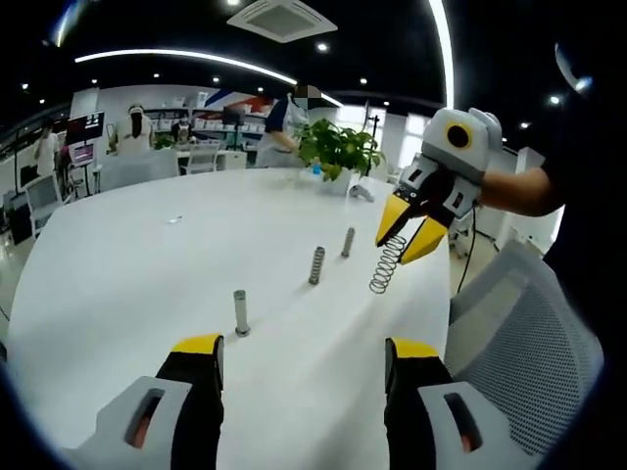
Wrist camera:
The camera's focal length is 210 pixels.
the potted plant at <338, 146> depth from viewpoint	775 mm
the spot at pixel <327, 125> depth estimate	794 mm
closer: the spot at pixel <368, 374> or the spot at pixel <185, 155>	the spot at pixel <368, 374>
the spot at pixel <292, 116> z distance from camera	1286 mm
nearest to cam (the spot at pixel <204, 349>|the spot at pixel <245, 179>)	the spot at pixel <204, 349>
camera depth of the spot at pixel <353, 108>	4558 mm
